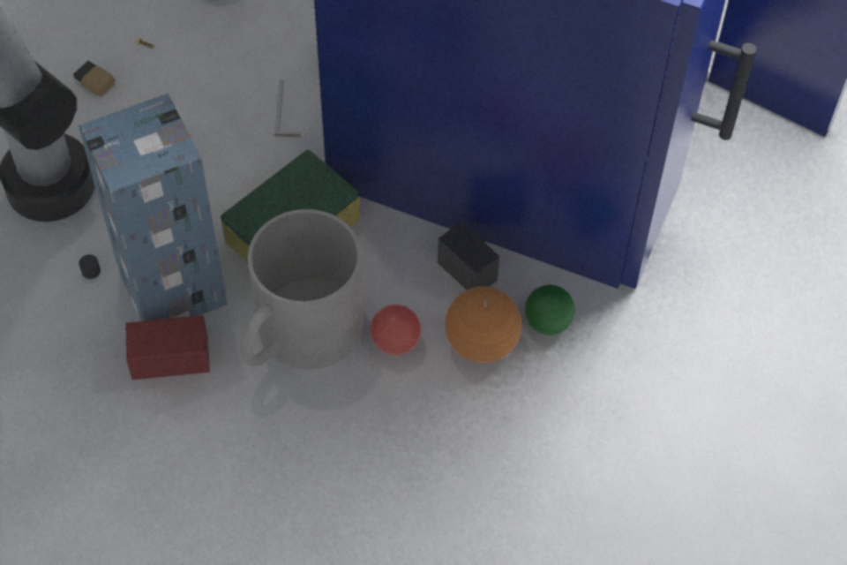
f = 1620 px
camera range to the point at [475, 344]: 1.32 m.
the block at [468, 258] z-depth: 1.37 m.
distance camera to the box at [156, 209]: 1.23 m.
